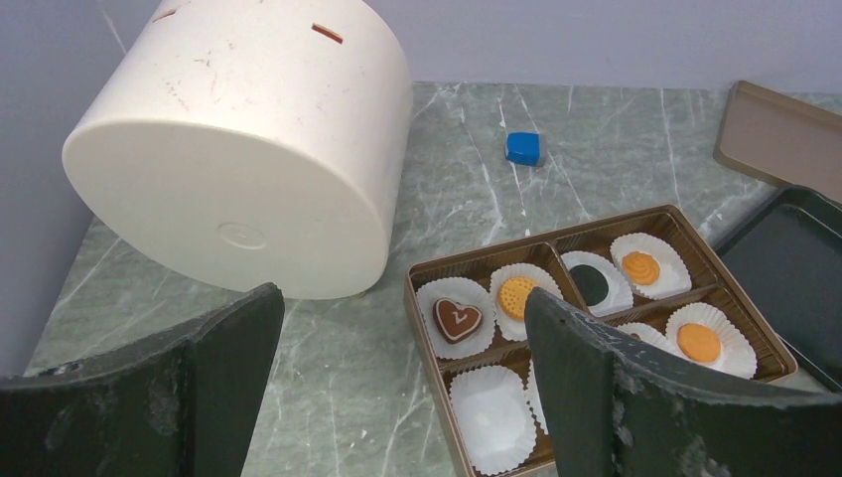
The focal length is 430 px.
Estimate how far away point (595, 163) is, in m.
0.582
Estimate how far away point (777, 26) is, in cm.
60.9
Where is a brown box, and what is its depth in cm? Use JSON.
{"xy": [661, 221], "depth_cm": 48.5}
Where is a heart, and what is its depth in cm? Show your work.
Position in the image: (457, 317)
Edges: (434, 316), (476, 329)
Size in the image = sqrt((476 - 434)^2 + (329 - 316)^2) = 44 px
True size: about 4.4 cm
Distance from the camera = focal length * true size / size in the image = 430 * 4.4 / 44 = 43.0 cm
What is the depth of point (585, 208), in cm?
53.8
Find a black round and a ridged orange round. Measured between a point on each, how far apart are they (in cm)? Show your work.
Black round: at (592, 283), depth: about 46.5 cm
Ridged orange round: at (641, 267), depth: about 48.0 cm
Difference in the image plane: about 6.4 cm
Depth difference = 48.0 - 46.5 = 1.5 cm
Straight-line distance = sqrt(difference in the image plane^2 + depth difference^2) = sqrt(6.4^2 + 1.5^2) = 6.6 cm
